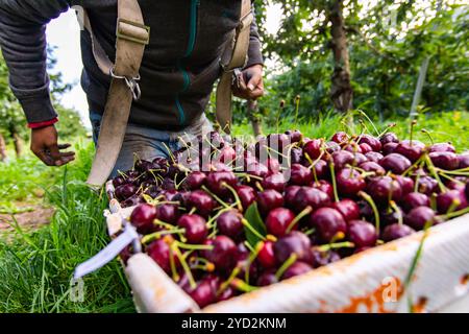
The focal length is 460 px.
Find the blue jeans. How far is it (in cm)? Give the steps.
Position in the image: (146, 141)
Edges: (95, 144), (212, 128)
Apparent size = sqrt((212 - 95)^2 + (144 - 128)^2) = 118 px
True size: about 29.0 cm
Distance = focal length * true size / apparent size = 460 * 29.0 / 118 = 113.1 cm
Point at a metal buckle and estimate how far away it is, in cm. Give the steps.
Position in the image: (132, 37)
Edges: (117, 26), (149, 38)
Apparent size = sqrt((149 - 117)^2 + (38 - 26)^2) = 34 px
True size: about 6.6 cm
Distance = focal length * true size / apparent size = 460 * 6.6 / 34 = 89.3 cm
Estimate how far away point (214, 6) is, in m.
1.00
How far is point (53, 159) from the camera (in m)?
1.07
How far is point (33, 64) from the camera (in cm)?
98.8
